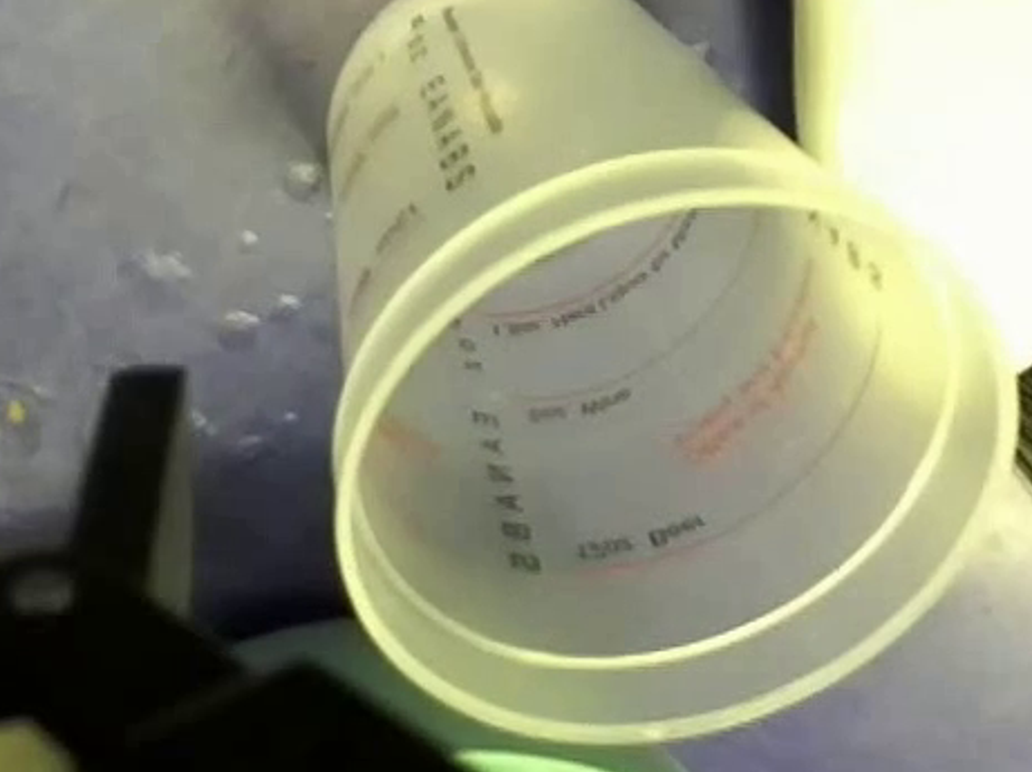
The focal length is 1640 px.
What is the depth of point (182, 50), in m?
0.294
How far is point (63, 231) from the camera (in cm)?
31.0
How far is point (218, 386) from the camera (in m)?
0.332
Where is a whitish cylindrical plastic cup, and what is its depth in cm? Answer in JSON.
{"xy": [674, 426], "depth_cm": 25.5}
